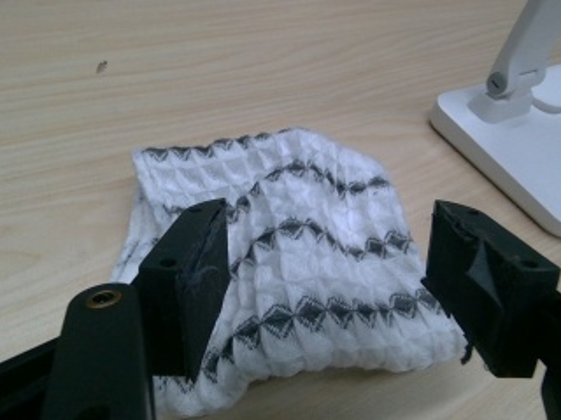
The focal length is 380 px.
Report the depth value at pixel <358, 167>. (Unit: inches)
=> 7.6 in
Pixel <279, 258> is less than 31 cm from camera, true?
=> yes
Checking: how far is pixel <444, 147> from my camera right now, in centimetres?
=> 24.5 cm
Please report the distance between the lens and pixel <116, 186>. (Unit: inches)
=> 7.8 in
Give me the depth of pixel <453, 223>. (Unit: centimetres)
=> 9.0 cm
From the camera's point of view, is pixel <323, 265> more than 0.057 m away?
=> yes
